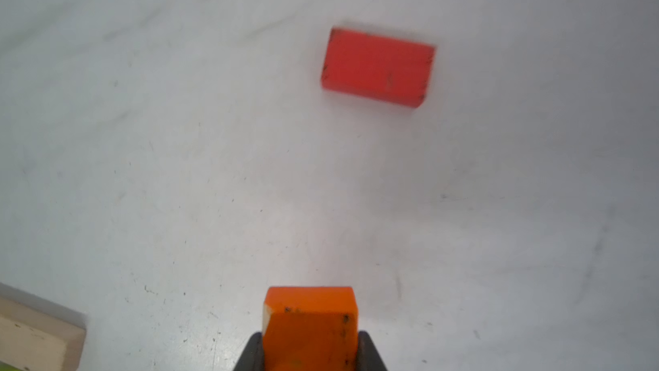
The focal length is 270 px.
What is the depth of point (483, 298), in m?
0.16
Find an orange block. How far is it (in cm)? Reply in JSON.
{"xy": [310, 308], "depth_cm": 7.9}
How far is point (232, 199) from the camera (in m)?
0.17
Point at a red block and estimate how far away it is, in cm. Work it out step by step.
Location: (379, 67)
Opposite edges: (325, 56), (430, 78)
Apparent span = √((430 − 325)² + (78 − 56)²) = 107 px
Physical span ≈ 5.9 cm
Depth = focal length × physical span ÷ apparent span = 270 × 5.9 ÷ 107 = 14.9 cm
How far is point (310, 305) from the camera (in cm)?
8.1
